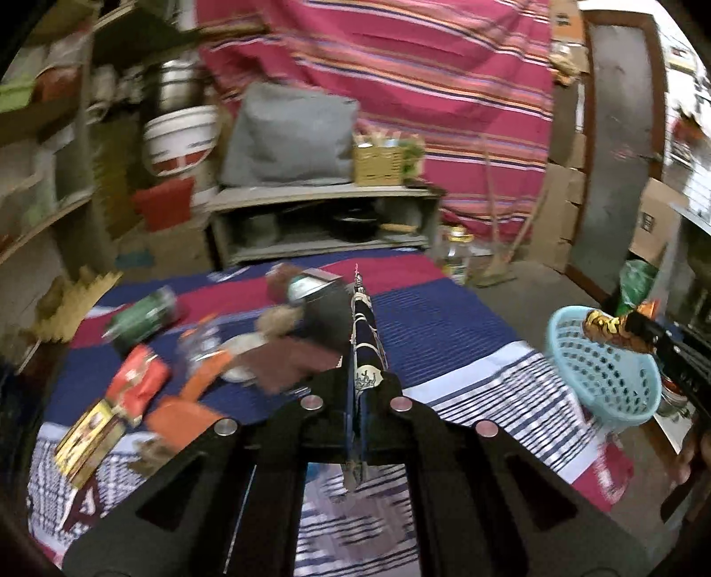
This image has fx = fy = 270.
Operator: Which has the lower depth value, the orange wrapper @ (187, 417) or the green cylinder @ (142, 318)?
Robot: Of the orange wrapper @ (187, 417) and the green cylinder @ (142, 318), the shallower in depth is the orange wrapper.
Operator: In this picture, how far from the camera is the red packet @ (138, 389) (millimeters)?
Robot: The depth of the red packet @ (138, 389) is 233 millimeters.
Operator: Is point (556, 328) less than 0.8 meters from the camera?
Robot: yes
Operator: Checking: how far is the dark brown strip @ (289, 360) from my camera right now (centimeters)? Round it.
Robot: The range from the camera to the dark brown strip @ (289, 360) is 28 centimeters.
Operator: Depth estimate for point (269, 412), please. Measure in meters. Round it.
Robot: From where the picture was taken, point (269, 412) is about 0.25 meters away.
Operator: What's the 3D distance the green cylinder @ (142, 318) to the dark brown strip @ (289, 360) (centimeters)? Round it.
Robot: The distance of the green cylinder @ (142, 318) from the dark brown strip @ (289, 360) is about 24 centimeters.
